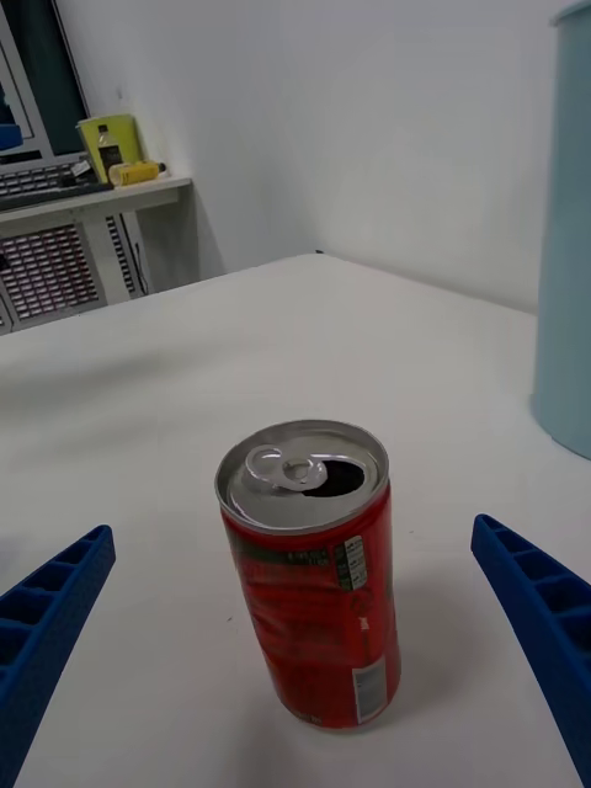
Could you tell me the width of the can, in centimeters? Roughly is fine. Probably around 5 cm.
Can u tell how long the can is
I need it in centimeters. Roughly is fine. around 11 cm
